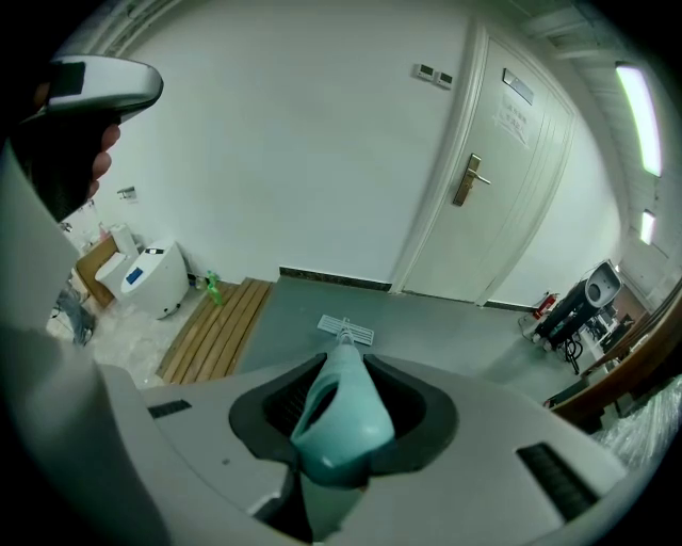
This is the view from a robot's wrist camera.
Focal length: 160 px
**Compared with the spot at (x=478, y=323), is the spot at (x=291, y=207) farther from the camera?
(a) No
(b) Yes**
a

**Compared with the spot at (x=403, y=195), is the spot at (x=255, y=269) farther from the camera?
(a) No
(b) Yes**
b

**Compared with the spot at (x=215, y=342), is the spot at (x=263, y=272) farther from the camera?
(a) No
(b) Yes**
b

**Can you tell how far the spot at (x=262, y=213) is from the camera?
(a) 111.4 centimeters
(b) 42.9 centimeters
(c) 69.1 centimeters**
a

